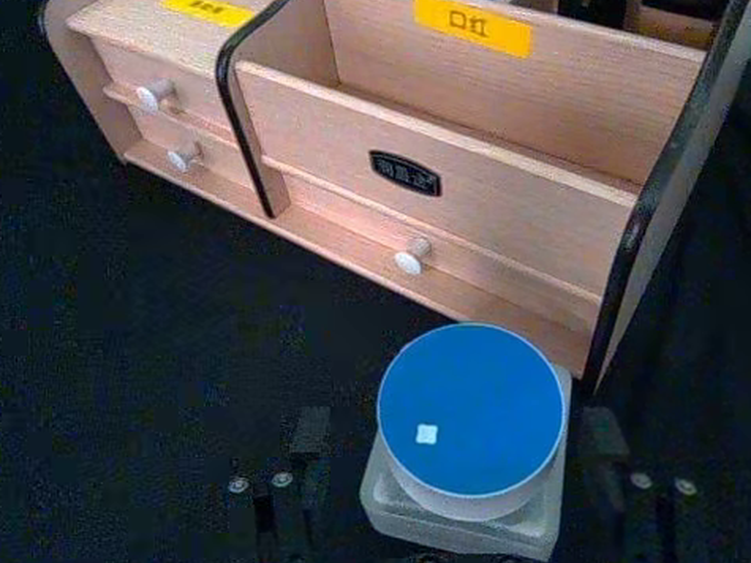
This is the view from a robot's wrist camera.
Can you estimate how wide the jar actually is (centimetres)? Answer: Best guess: 5.2 centimetres.
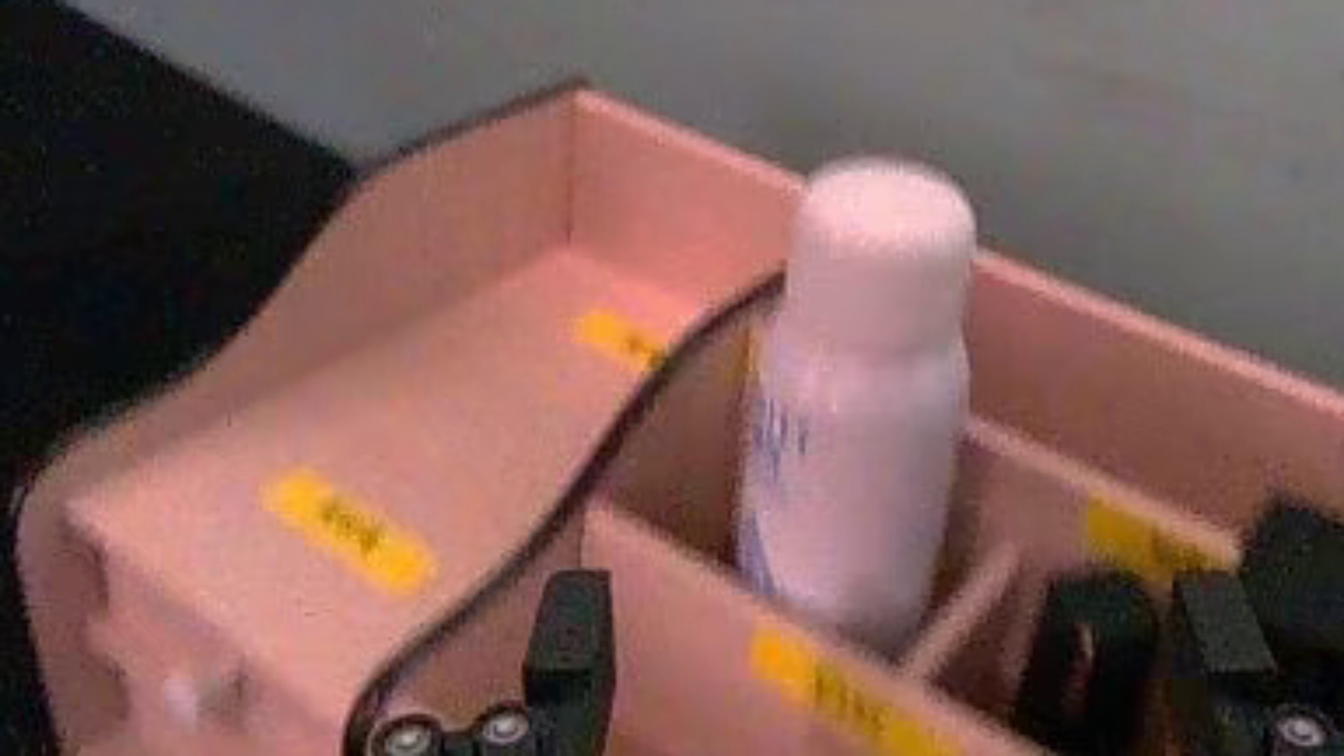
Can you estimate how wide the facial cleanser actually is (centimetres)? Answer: Best guess: 4.3 centimetres.
